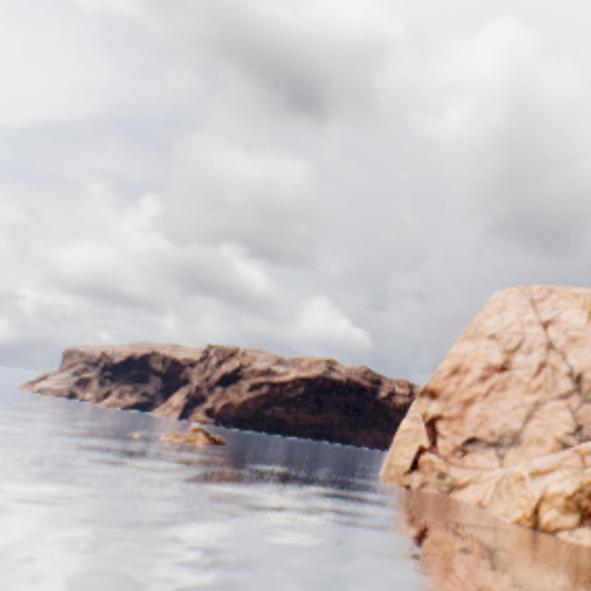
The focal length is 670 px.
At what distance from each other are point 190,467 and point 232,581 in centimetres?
3766

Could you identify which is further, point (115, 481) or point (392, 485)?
point (392, 485)

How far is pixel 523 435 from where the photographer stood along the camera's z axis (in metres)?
78.2

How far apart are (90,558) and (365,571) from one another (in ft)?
40.6

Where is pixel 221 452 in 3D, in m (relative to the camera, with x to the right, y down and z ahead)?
(-7.70, 18.11, 85.09)

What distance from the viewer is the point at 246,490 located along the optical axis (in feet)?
185

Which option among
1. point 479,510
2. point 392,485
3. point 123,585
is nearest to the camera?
point 123,585

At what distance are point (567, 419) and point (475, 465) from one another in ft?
39.7

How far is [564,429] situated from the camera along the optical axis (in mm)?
75838

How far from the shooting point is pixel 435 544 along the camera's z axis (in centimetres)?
4339

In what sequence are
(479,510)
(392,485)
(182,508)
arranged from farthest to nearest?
(392,485) > (479,510) > (182,508)

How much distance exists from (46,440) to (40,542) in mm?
42725

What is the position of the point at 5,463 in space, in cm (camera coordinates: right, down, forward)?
(-2015, 1164, 5507)

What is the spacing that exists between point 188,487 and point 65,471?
8874 millimetres

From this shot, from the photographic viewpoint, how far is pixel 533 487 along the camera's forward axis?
56.8 metres

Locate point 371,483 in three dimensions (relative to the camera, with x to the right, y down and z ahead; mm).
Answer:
(8693, 19467, 72783)

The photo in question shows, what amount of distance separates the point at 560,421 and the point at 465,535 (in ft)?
115

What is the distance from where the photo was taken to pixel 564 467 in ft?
187

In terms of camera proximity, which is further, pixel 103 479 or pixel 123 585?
pixel 103 479

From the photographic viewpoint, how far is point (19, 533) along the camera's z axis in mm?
34146

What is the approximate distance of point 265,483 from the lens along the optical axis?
6164 centimetres

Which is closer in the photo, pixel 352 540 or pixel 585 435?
pixel 352 540

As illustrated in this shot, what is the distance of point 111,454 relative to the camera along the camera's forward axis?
68445 mm
